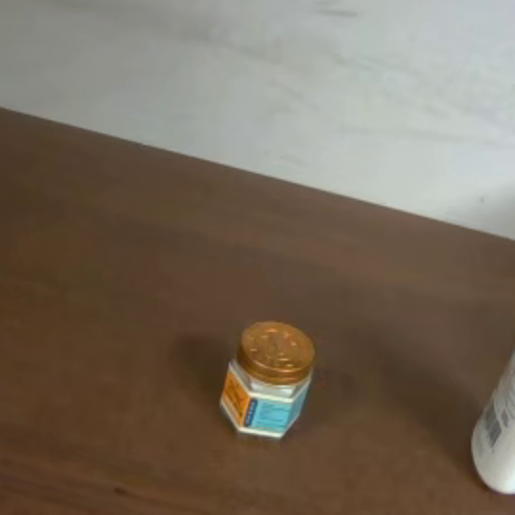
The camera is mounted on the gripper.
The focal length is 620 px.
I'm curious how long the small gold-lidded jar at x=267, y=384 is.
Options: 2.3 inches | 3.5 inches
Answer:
2.3 inches
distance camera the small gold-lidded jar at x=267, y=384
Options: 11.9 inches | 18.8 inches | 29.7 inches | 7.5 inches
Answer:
11.9 inches
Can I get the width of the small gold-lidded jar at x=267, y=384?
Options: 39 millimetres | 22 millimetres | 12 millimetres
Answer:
39 millimetres
